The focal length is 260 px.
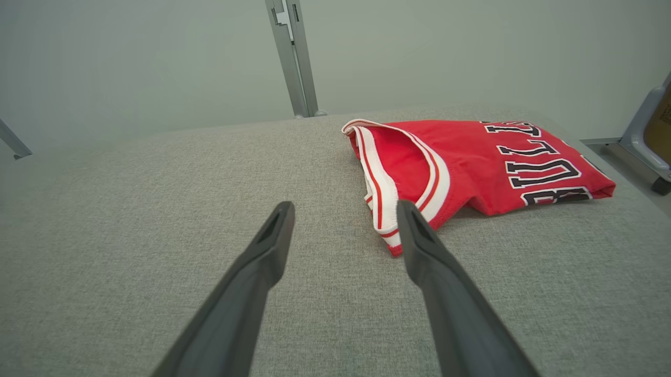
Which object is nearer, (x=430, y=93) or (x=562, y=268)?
(x=562, y=268)

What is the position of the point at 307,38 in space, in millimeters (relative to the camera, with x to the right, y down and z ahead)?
(-60, -328, 571)

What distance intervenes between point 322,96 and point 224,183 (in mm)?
442

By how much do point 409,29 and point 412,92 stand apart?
14.0cm

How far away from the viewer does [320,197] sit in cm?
24.6

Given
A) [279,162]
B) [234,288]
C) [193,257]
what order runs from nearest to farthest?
[234,288], [193,257], [279,162]

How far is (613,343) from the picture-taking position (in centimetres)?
14.0

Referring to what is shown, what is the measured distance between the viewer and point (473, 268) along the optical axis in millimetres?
181

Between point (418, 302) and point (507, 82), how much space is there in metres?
0.648

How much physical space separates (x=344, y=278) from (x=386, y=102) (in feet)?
1.848

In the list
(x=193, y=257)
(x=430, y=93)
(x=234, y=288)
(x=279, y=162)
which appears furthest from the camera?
(x=430, y=93)

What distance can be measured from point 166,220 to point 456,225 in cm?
26.3

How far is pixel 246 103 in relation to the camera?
0.665 metres

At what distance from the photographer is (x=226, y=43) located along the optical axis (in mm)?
576

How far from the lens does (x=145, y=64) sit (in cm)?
60.2

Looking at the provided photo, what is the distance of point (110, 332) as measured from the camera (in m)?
0.174

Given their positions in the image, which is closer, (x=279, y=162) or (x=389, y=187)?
(x=389, y=187)

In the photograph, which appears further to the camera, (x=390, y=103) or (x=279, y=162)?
(x=390, y=103)

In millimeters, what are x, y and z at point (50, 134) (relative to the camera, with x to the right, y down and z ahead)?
(-829, -151, 716)

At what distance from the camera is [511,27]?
0.528m

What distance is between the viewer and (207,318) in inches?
2.40

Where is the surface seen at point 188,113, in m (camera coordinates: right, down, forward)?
(-0.385, -0.194, 0.681)

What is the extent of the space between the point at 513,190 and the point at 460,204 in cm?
6.0
